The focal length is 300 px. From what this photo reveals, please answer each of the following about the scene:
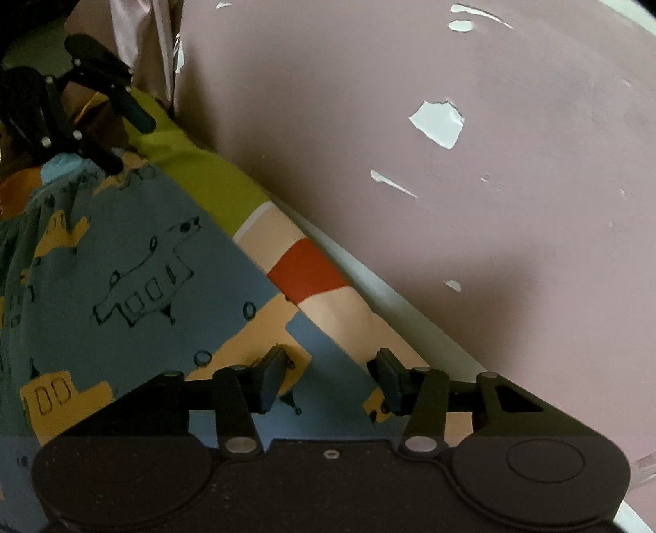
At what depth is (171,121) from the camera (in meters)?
0.257

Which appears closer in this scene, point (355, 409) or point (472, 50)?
point (472, 50)

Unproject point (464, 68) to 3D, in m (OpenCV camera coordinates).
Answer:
(0.065, -0.104, 0.112)

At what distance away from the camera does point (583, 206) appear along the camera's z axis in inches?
4.14

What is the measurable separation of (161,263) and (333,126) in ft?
0.504

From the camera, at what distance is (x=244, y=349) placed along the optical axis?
17.2cm

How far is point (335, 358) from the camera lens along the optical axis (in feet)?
0.569

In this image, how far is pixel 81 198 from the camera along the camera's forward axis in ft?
0.648

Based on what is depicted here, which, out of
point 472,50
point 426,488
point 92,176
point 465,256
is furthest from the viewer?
point 92,176

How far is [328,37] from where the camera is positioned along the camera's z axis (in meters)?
0.151

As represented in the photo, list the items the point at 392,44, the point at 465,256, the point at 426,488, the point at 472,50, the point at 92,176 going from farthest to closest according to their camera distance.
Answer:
1. the point at 92,176
2. the point at 465,256
3. the point at 392,44
4. the point at 472,50
5. the point at 426,488

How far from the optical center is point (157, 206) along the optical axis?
20.6cm

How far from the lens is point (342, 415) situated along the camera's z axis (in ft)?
0.518

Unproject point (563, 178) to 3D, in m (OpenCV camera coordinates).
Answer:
(0.109, -0.049, 0.107)

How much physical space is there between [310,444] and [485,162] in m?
0.149

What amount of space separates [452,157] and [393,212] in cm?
6.3

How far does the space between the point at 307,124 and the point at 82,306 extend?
215mm

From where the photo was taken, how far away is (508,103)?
4.24 inches

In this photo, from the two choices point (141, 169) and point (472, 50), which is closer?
point (472, 50)

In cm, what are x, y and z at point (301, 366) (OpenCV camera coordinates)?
(-1.7, 4.8, 17.0)

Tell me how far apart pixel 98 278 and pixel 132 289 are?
34mm

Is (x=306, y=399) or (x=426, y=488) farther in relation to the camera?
(x=306, y=399)

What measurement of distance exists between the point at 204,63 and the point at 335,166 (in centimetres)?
22.2
